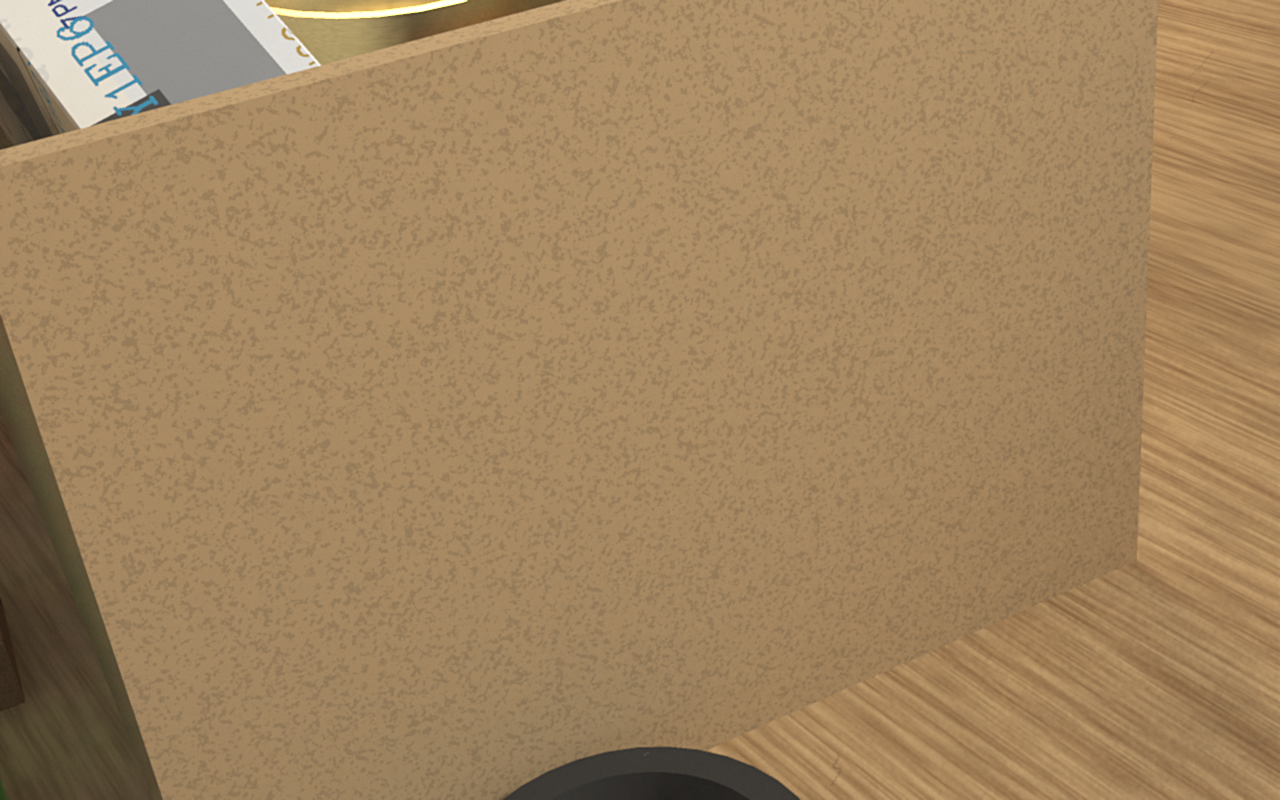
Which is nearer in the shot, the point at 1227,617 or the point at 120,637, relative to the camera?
the point at 120,637

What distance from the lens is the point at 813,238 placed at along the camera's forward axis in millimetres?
442

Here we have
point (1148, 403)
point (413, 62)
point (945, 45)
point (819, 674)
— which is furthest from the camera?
point (1148, 403)

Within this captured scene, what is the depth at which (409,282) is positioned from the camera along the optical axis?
39.4 cm

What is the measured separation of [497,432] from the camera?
422 mm

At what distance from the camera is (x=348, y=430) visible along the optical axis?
403 millimetres

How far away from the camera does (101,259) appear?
360 mm

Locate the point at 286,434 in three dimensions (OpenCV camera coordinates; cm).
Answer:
(-8.0, 0.8, 39.6)

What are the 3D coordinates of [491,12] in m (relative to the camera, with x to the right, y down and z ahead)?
(-0.046, -0.120, 0.543)

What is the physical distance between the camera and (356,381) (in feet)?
1.31

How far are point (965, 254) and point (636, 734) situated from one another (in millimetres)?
159

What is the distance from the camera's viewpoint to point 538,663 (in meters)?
0.46

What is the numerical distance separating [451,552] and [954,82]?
17.3 cm

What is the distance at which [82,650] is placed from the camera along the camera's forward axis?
575mm

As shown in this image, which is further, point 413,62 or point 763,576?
point 763,576

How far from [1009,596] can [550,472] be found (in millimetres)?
172

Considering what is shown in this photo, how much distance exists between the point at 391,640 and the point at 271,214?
117 mm

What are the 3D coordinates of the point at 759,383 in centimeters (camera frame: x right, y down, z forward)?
(3.1, -0.4, 45.3)

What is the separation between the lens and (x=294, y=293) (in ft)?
1.25

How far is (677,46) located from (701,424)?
0.10 metres

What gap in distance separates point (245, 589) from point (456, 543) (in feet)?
0.17

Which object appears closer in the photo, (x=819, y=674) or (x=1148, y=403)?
(x=819, y=674)

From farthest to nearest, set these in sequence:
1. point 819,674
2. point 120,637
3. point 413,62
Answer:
1. point 819,674
2. point 120,637
3. point 413,62
